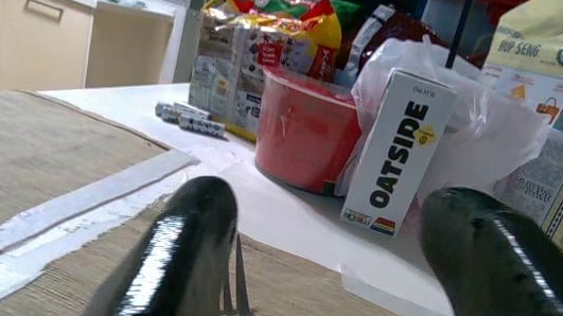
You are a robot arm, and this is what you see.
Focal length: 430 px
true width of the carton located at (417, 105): 46 millimeters.
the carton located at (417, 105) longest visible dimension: 116 millimeters.
